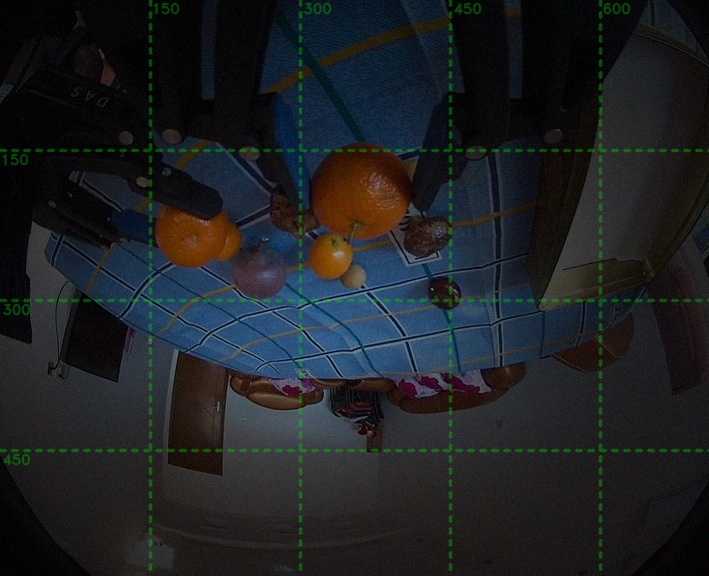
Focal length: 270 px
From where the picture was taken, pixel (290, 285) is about 31.1 centimeters away.
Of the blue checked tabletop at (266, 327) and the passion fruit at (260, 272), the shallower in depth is the passion fruit.
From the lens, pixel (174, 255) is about 12.7 centimeters away.
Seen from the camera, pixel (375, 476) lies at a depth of 370.8 centimeters.
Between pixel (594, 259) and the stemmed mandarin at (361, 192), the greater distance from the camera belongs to pixel (594, 259).
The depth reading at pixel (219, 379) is 356.2 centimeters.
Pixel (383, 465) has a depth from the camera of 370.0 centimeters.
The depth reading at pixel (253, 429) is 338.2 centimeters.
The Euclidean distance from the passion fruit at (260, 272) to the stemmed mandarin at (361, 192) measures 14.8 centimeters.
